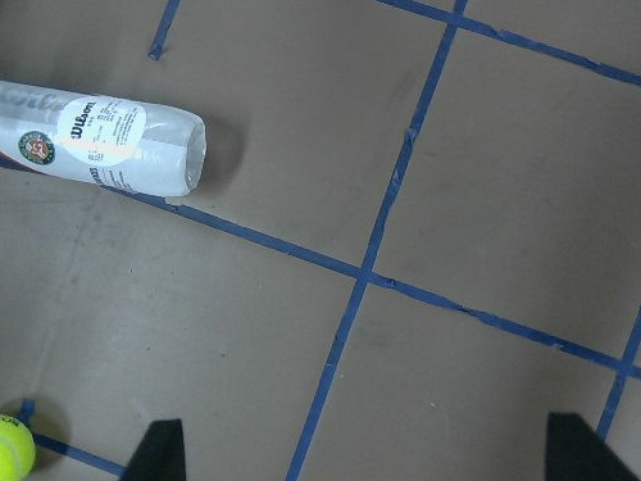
What's the length of the vector from the spot at (104, 280) to the can at (71, 146)? Use cm. Digits only.
13.3
Check if the can at (71, 146) is closer to camera than the spot at (562, 461).
no
How far do you reckon the spot at (187, 209) is from the spot at (562, 461)? Use cm. Digits only.
43.6
